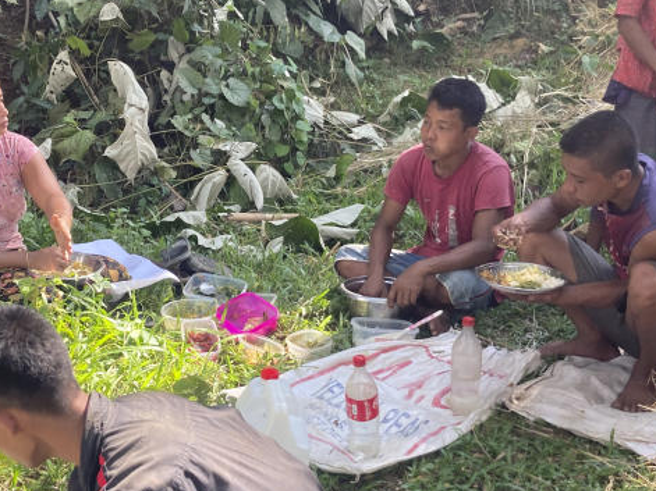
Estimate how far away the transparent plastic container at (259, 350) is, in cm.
358.0
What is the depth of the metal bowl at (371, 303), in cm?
395.1
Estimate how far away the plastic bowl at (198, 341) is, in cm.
359.0
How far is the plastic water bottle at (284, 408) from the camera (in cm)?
294.3
